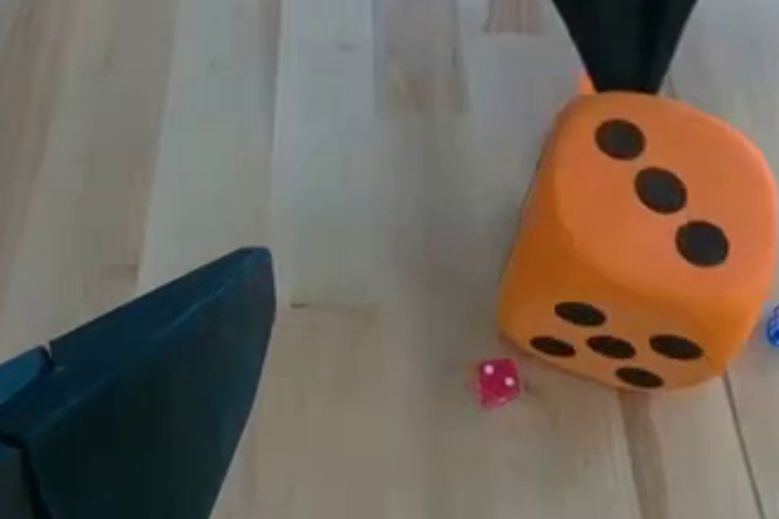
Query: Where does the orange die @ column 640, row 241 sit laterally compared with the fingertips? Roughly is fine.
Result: Approximately 3 centimeters right.
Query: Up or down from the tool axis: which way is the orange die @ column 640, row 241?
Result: Go down.
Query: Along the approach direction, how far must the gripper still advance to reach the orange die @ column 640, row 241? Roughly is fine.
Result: About 12 centimeters along the axis.
